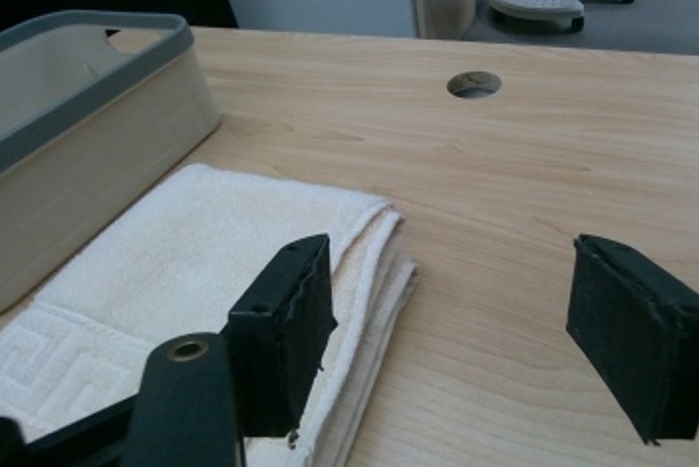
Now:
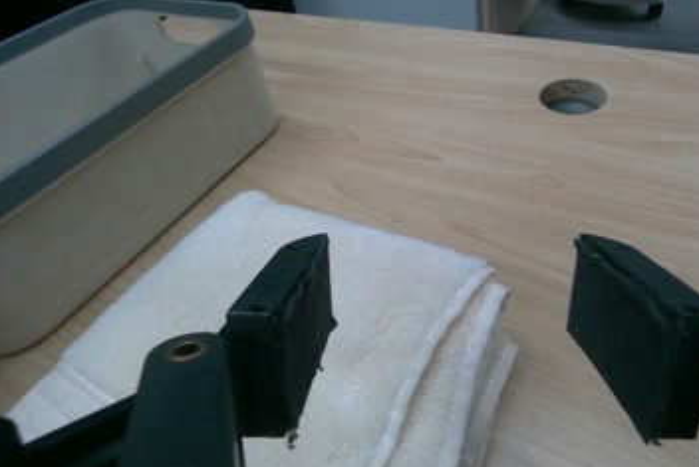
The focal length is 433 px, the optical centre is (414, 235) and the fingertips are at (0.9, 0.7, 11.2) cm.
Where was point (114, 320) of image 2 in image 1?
[82, 264]
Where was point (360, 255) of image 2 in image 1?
[286, 199]
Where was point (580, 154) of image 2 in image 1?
[477, 128]
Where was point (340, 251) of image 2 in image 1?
[270, 198]
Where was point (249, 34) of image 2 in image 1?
[189, 40]
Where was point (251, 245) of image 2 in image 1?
[197, 200]
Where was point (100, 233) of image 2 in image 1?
[60, 211]
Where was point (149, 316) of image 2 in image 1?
[112, 256]
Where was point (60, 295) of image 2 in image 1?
[25, 266]
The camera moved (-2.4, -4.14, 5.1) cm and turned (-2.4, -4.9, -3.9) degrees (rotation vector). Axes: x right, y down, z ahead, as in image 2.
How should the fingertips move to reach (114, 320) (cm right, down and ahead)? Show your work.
Same point in image 1: (82, 264)
Lens distortion: small
Without the rotation = (82, 264) rotated by (2.4, 4.9, 3.9) degrees = (137, 225)
Disparity in y = 225 - 320 = -95 px
Pixels from centre = 225 - 235 = -10 px
Depth = (focal length × move down - pixels from centre × move ahead) / disparity = (433 × (-4.14) - (-10) × 5.1) / (-95) = (-1792.62 - (-51)) / (-95) = -1741.62 / (-95) = 18.3 cm
Right of the camera = (x - centre x) × depth / focal length = (114 - 414) × 18.3 / 433 = -12.7 cm
Down from the camera = (y - centre y) × depth / focal length = (320 - 235) × 18.3 / 433 = 3.6 cm
Offset = (right, down, depth) - fingertips = (-12.7, 3.6, 18.3) - (0.9, 0.7, 11.2) = (-13.6, 2.9, 7.1) cm
Between the fingers? no
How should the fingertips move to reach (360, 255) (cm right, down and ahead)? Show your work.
Same point in image 1: (286, 199)
Lens distortion: small
Without the rotation = (286, 199) rotated by (2.4, 4.9, 3.9) degrees = (328, 174)
Disparity in y = 174 - 255 = -81 px
Pixels from centre = 174 - 235 = -61 px
Depth = (focal length × move down - pixels from centre × move ahead) / disparity = (433 × (-4.14) - (-61) × 5.1) / (-81) = (-1792.62 - (-311.1)) / (-81) = -1481.52 / (-81) = 18.3 cm
Right of the camera = (x - centre x) × depth / focal length = (360 - 414) × 18.3 / 433 = -2.3 cm
Down from the camera = (y - centre y) × depth / focal length = (255 - 235) × 18.3 / 433 = 0.8 cm
Offset = (right, down, depth) - fingertips = (-2.3, 0.8, 18.3) - (0.9, 0.7, 11.2) = (-3.2, 0.1, 7.1) cm
Between the fingers? no
